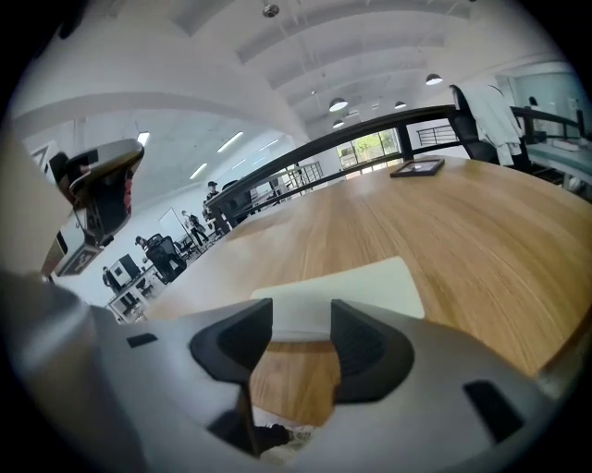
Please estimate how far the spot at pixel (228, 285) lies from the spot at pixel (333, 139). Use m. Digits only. 0.800
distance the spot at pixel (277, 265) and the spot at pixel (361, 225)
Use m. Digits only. 0.172
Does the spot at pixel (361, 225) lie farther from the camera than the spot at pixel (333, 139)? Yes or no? no
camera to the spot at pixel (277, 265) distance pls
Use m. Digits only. 0.249
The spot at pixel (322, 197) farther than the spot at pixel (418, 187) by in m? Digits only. 0.284
